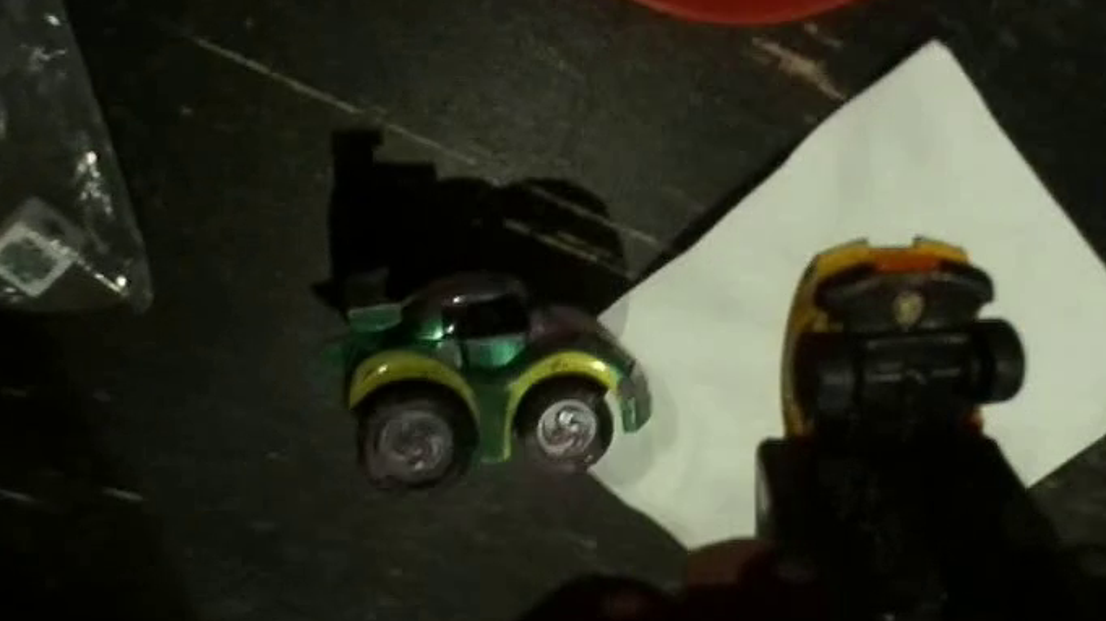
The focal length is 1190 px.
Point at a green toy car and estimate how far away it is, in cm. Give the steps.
Position in the image: (485, 373)
Endpoints: (346, 392), (633, 360)
Apparent size = sqrt((633 - 346)^2 + (392 - 360)^2) = 289 px
Actual size: about 7.7 cm
Distance = focal length * actual size / apparent size = 1190 * 7.7 / 289 = 31.7 cm
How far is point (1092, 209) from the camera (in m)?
0.364
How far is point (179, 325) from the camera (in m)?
0.338
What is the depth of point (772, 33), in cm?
31.6
